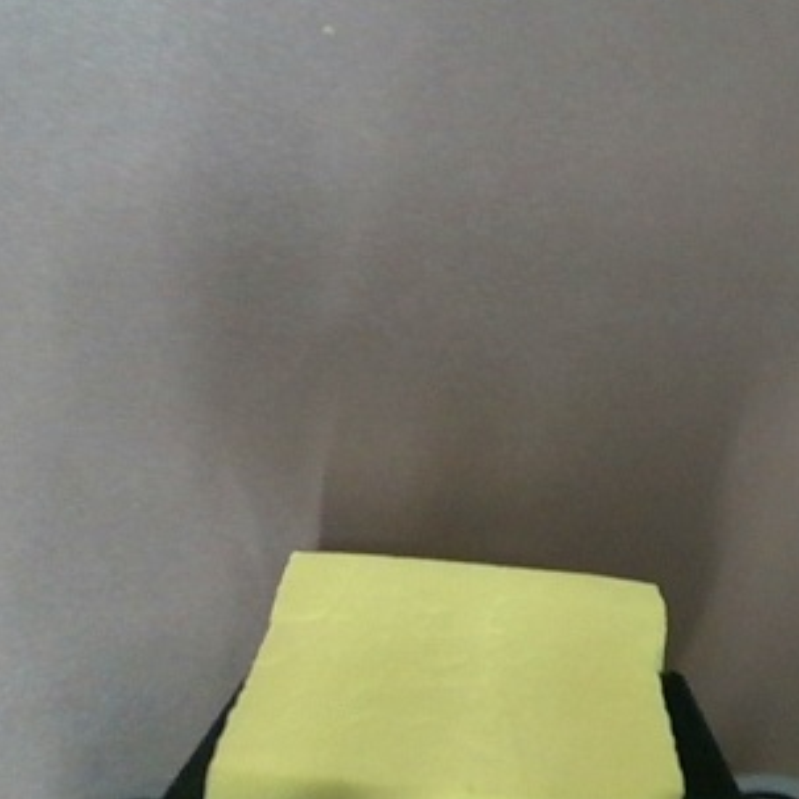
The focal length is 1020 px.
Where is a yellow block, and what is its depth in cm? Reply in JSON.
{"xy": [441, 787], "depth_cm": 11.4}
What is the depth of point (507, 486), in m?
0.188
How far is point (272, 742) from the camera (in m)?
0.118
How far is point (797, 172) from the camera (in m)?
0.190
